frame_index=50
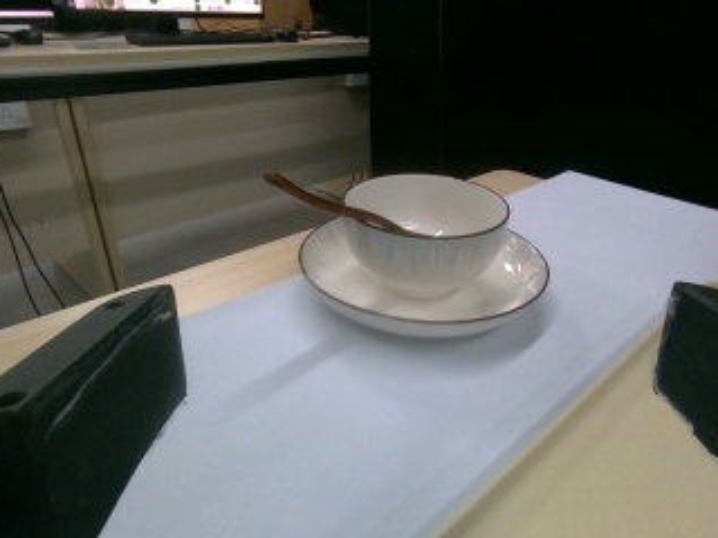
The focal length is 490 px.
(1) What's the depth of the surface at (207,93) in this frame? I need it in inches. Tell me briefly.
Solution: I'd estimate 57.1 inches.
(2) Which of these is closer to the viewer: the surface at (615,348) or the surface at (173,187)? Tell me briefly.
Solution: Going with the surface at (615,348).
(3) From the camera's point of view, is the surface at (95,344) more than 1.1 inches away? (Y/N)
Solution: Y
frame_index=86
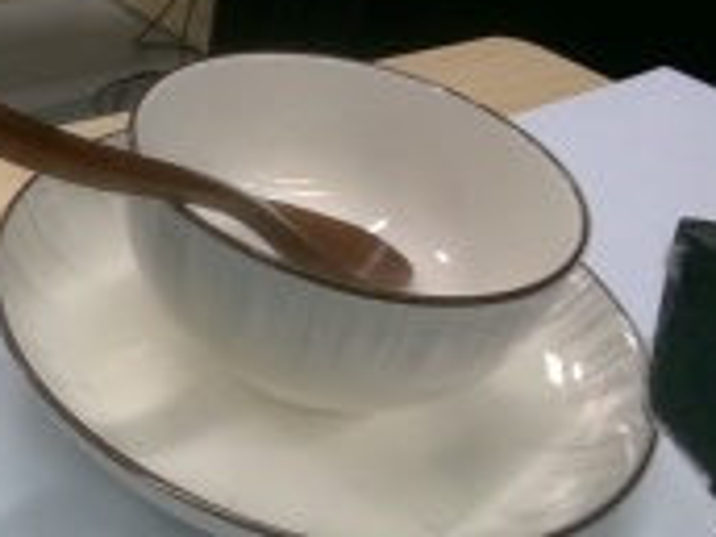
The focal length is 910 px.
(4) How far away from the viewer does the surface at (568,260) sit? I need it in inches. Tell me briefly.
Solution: It's about 8.5 inches away.
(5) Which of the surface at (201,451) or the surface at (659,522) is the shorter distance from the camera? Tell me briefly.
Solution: Pretty sure it's the surface at (201,451).
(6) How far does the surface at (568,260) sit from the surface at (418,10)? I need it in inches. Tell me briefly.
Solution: It's about 51.8 inches.
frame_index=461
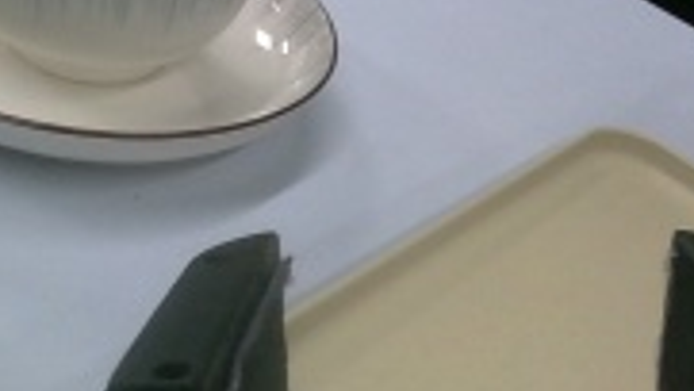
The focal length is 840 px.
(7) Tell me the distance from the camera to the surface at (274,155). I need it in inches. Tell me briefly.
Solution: I'd say 12.5 inches.
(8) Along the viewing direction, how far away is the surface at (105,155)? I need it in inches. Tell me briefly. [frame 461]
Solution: Close to 10.1 inches.
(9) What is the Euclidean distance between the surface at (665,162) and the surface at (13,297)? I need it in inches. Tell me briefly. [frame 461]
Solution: Close to 11.2 inches.
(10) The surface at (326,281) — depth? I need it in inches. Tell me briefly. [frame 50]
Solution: I'd say 14.2 inches.
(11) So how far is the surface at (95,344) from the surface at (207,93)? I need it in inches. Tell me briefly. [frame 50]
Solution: About 60.6 inches apart.
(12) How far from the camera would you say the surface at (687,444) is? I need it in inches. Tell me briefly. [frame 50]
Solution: About 9.4 inches.
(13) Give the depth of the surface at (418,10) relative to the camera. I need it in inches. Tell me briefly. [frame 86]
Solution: That's 57.8 inches.
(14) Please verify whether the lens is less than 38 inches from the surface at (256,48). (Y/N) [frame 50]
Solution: N
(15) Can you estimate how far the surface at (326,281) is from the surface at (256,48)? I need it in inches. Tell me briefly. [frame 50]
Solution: Around 50.5 inches, point to point.
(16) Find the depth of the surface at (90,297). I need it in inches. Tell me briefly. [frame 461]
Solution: About 9.5 inches.
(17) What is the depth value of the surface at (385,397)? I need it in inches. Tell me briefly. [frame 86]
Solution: The surface at (385,397) sits about 8.3 inches away.
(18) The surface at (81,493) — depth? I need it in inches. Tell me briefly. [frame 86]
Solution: 8.3 inches.
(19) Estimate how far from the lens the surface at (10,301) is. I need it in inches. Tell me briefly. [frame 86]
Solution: 8.5 inches.
